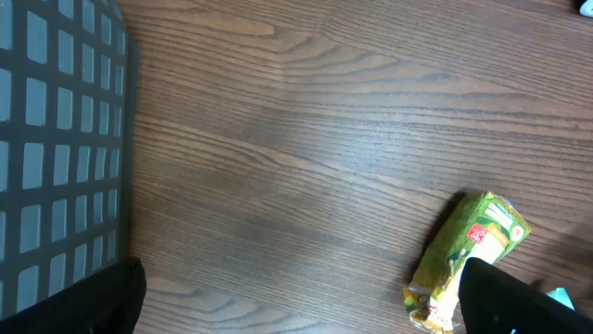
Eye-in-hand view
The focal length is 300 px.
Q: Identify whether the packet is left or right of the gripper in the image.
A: Right.
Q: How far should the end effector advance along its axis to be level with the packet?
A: 0.14 m.
